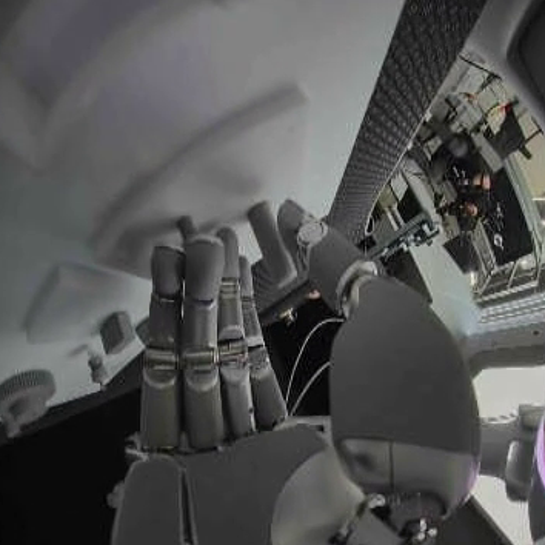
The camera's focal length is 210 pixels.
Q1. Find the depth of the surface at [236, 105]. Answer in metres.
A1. 0.07

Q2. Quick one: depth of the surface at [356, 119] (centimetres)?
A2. 12

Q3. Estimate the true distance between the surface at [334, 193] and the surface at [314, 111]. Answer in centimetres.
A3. 12

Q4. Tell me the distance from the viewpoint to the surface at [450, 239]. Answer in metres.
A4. 2.35

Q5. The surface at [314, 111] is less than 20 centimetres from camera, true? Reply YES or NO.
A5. YES

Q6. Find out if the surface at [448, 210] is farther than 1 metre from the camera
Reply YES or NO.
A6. YES

